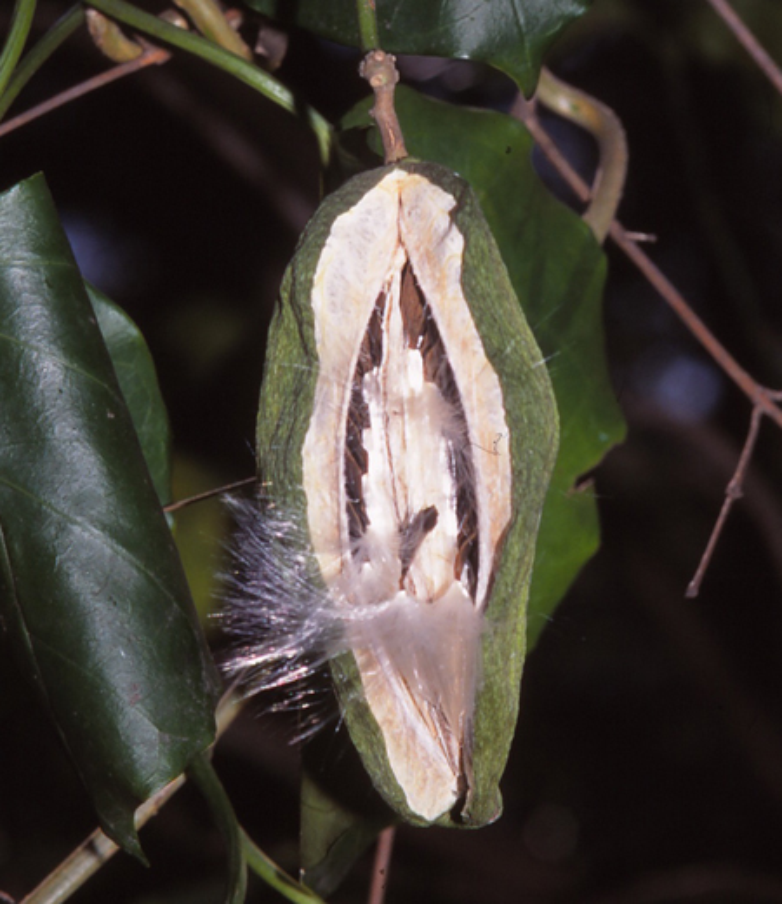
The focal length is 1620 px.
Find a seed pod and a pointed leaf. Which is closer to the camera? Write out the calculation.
Seed pod: at (414, 475), depth ≈ 20.8 cm
Pointed leaf: at (138, 388), depth ≈ 24.0 cm
Depths: 20.8 < 24.0
Closer to the camera: seed pod
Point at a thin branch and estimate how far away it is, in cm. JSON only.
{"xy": [728, 501], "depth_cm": 25.5}
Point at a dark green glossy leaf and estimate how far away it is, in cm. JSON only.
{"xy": [546, 303], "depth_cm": 25.1}
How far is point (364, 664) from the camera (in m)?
0.198
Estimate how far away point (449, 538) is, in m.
0.208
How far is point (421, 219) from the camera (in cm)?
19.3
